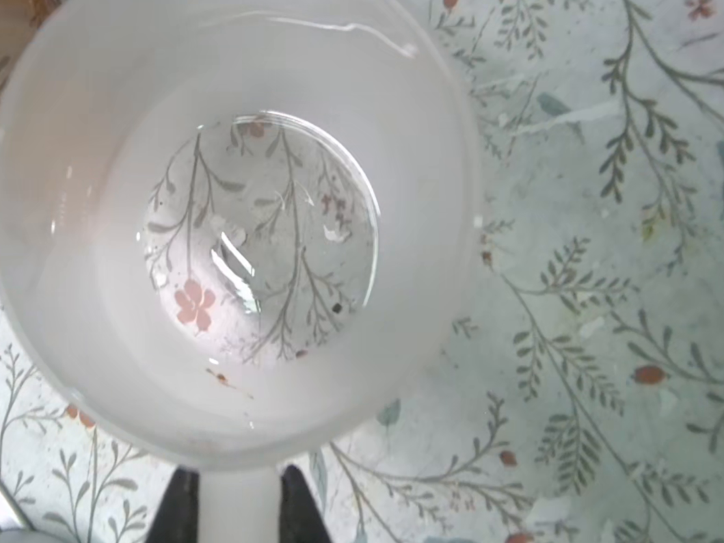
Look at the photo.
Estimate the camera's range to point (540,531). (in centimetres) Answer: ~21.0cm
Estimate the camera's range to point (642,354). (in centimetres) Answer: ~21.3cm
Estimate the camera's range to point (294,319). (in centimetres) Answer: ~19.2cm
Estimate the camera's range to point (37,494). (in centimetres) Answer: ~17.8cm
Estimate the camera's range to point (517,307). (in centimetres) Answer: ~20.6cm
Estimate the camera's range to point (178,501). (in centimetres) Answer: ~7.8cm
